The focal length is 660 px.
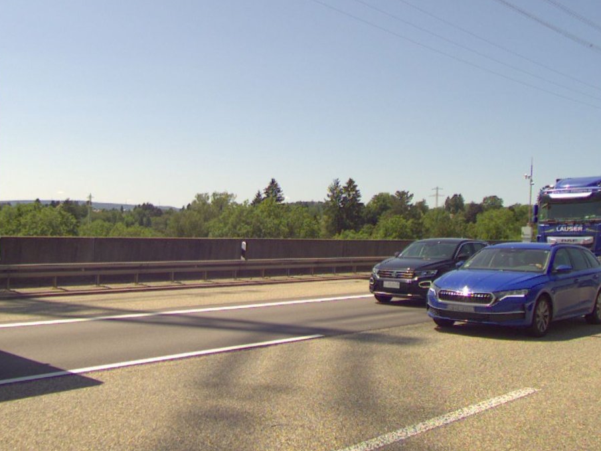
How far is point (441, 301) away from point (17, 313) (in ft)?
25.4

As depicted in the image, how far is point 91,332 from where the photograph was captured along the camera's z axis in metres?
9.84

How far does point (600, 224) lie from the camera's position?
1012 inches

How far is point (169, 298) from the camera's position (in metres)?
15.8

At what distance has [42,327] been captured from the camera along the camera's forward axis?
404 inches

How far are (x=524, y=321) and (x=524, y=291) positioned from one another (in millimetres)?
486

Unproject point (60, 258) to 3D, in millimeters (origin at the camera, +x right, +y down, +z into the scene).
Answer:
(-6633, 881, 17412)

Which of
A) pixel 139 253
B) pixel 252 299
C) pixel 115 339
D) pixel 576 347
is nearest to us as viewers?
pixel 115 339

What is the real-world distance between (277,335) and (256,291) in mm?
8525

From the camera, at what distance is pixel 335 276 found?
2429cm

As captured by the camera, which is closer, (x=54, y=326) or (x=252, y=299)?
(x=54, y=326)

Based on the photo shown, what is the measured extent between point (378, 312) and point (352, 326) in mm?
2438

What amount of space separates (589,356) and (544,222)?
18.7m

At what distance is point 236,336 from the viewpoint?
9818 millimetres

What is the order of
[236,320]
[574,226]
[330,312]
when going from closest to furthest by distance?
[236,320], [330,312], [574,226]

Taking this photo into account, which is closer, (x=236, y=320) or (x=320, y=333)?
(x=320, y=333)

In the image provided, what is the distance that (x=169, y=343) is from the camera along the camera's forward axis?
905 cm

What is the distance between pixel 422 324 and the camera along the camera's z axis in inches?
470

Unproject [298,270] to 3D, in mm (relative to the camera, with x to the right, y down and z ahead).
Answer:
(-158, 1626, 25230)

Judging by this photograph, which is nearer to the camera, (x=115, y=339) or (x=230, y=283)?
(x=115, y=339)

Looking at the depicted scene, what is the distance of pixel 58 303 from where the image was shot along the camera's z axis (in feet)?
45.7

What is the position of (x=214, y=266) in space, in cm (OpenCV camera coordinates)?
(-270, 124, 2030)

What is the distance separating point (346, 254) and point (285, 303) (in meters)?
12.4
